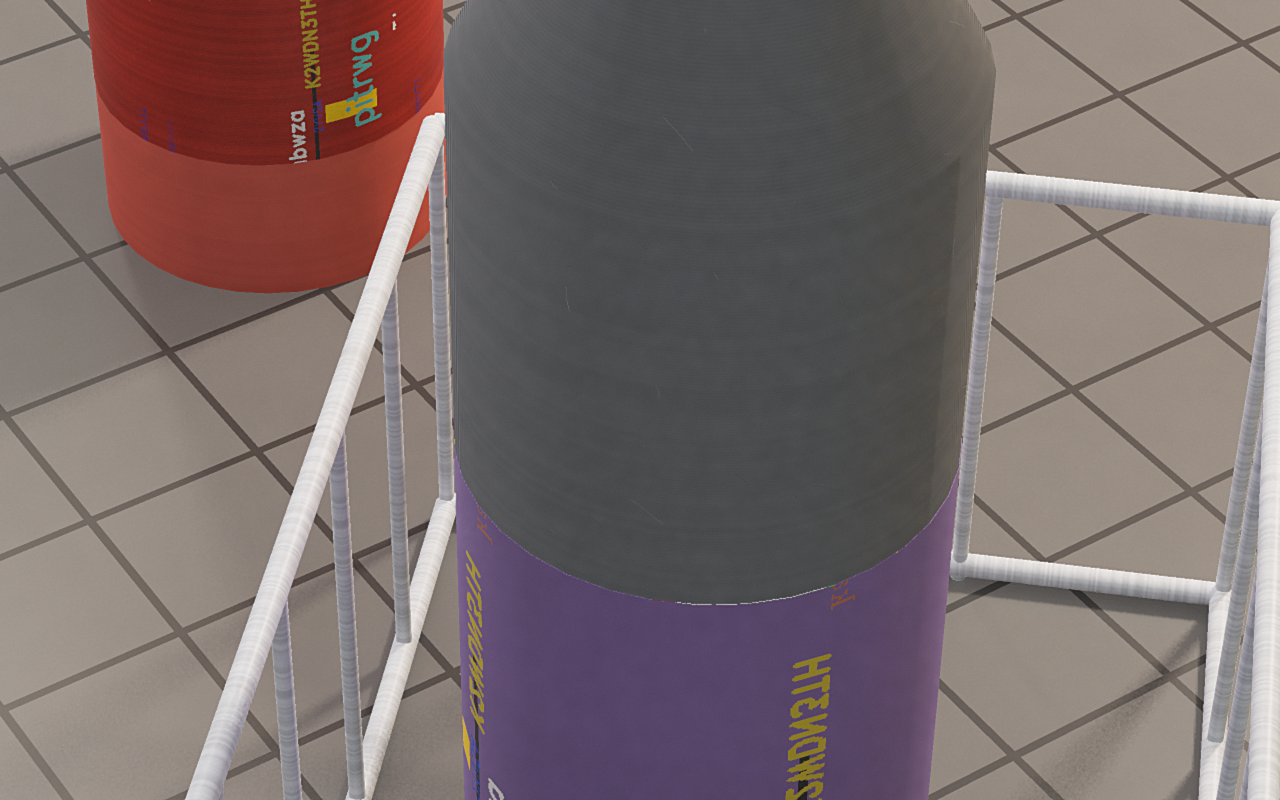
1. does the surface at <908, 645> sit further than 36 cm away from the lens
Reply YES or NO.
YES.
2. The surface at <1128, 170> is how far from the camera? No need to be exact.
93 cm.
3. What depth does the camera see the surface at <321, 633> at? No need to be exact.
79 cm.
